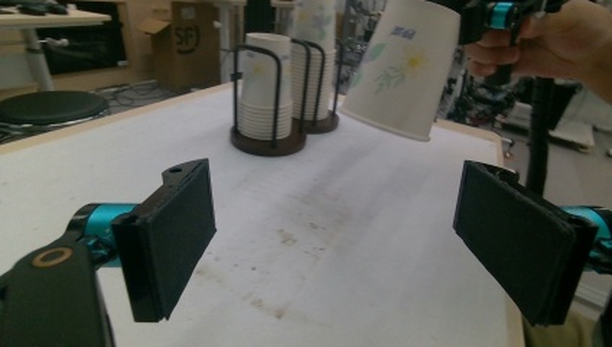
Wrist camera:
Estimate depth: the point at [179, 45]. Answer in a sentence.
The point at [179, 45] appears at a camera distance of 96.1 inches.

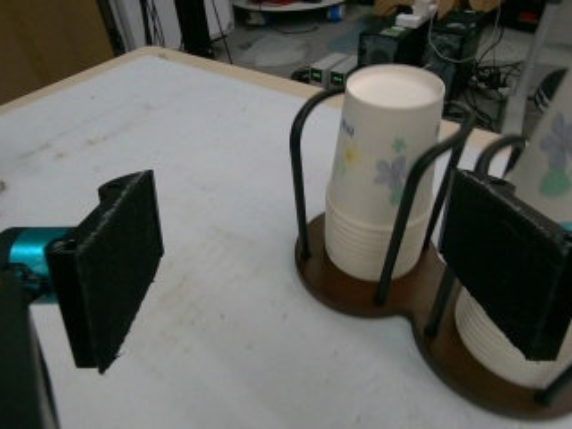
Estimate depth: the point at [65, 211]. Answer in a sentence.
The point at [65, 211] appears at a camera distance of 14.6 inches.

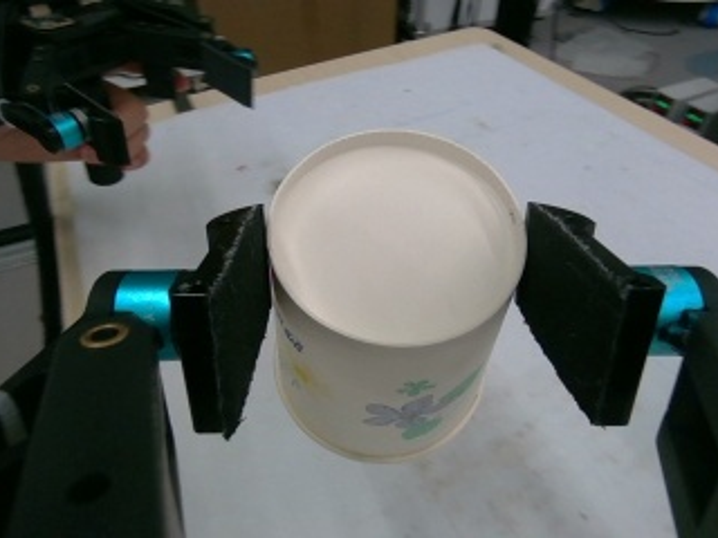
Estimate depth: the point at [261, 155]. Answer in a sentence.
The point at [261, 155] appears at a camera distance of 17.8 inches.

